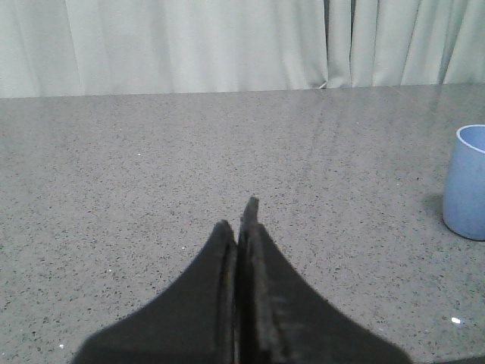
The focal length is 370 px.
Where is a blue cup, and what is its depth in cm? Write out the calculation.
Location: (465, 183)
Edges: (463, 127), (463, 236)
Size in the image = 236 - 127 = 109 px
Physical size ≈ 11.6 cm
Distance from the camera = focal length × physical size / size in the image = 370 × 11.6 / 109 = 39.4 cm
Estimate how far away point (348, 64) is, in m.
0.83
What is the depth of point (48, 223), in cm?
41.7
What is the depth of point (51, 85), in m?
0.77
